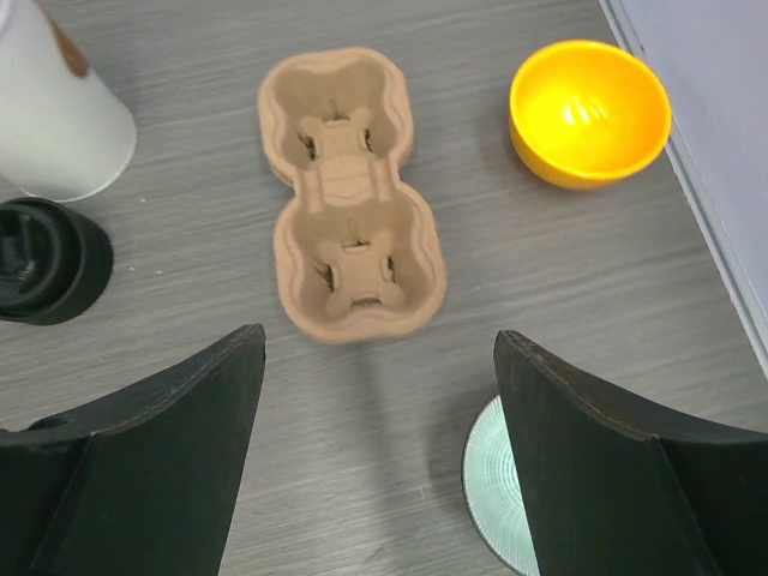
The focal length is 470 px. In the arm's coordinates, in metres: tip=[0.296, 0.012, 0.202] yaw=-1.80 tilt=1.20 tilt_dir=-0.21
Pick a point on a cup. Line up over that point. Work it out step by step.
Cup: at (67, 132)
Spot straight below the gripper: (391, 400)
Error right in the picture ≈ -0.223 m
Error up in the picture ≈ 0.172 m
Picture right, in the arm's axes = (cos(yaw), sin(yaw)) = (cos(-1.80), sin(-1.80)) = (-0.227, -0.974)
Picture up, in the arm's axes = (-sin(yaw), cos(yaw)) = (0.974, -0.227)
Move = error right × picture right + error up × picture up = -0.223 × (-0.227, -0.974) + 0.172 × (0.974, -0.227) = (0.218, 0.178) m
Target = tip + move = (0.296, 0.012) + (0.218, 0.178) = (0.514, 0.190) m
Distance to move = √(0.218² + 0.178²) = 0.281 m
Lined up already (within 0.02 m)? 0.281 ≥ 0.02, so no
